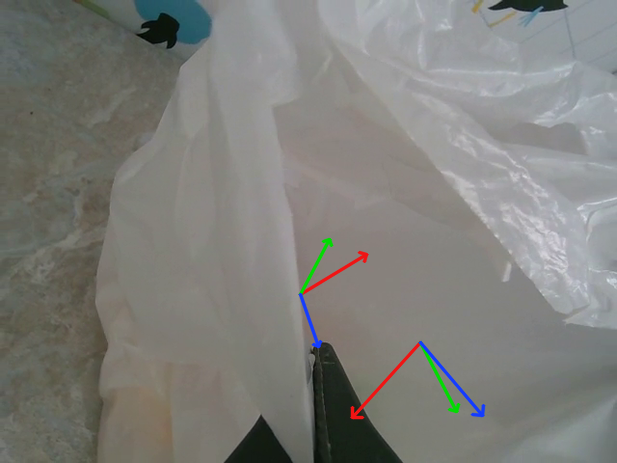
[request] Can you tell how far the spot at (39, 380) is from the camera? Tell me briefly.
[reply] Its depth is about 23.6 cm.
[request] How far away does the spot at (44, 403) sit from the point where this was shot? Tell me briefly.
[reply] It's about 23.5 cm away.
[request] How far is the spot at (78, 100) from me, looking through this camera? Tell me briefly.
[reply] That's 32.3 cm.
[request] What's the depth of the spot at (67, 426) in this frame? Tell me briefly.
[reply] 24.0 cm.
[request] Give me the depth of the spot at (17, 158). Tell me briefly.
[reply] Its depth is about 27.1 cm.
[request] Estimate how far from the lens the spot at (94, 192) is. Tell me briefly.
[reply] Its depth is about 30.6 cm.
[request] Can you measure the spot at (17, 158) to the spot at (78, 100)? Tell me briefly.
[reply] Straight line: 8.1 cm.
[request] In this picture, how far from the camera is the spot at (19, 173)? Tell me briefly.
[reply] Close to 26.9 cm.
